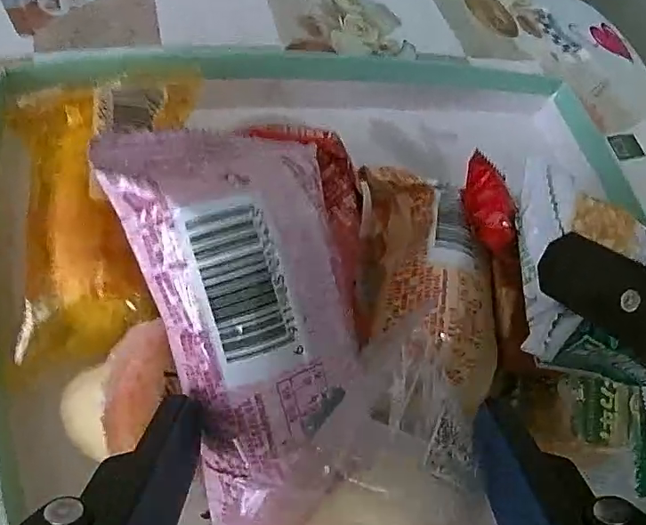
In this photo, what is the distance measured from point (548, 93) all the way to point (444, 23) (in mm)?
83

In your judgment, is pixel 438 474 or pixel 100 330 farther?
pixel 100 330

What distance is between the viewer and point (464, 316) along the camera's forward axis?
168mm

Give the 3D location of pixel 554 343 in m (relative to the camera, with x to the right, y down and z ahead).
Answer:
(0.064, 0.022, 0.140)

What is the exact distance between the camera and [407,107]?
0.872ft

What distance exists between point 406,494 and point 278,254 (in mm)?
59

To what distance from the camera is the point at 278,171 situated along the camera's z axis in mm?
129

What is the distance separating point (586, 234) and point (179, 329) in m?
0.116

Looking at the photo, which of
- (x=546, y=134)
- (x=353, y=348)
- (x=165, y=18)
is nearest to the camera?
(x=353, y=348)

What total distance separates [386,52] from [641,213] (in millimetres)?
167

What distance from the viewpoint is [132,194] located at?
111 mm

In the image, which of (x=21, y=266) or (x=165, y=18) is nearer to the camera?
(x=21, y=266)

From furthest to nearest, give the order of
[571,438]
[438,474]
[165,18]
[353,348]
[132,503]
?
[165,18], [571,438], [353,348], [438,474], [132,503]

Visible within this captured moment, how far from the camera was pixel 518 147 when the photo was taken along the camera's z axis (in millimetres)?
286

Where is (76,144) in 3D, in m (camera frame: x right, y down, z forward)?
(-0.072, -0.034, 0.146)

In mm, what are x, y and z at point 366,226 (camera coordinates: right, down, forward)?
(15, -12, 187)

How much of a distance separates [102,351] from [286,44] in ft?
0.616

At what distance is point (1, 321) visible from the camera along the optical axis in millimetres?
139

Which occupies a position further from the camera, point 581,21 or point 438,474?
point 581,21

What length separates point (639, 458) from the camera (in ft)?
0.603

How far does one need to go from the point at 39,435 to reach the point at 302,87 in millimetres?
176

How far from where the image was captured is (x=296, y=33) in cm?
27.1

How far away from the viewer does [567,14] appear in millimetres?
406
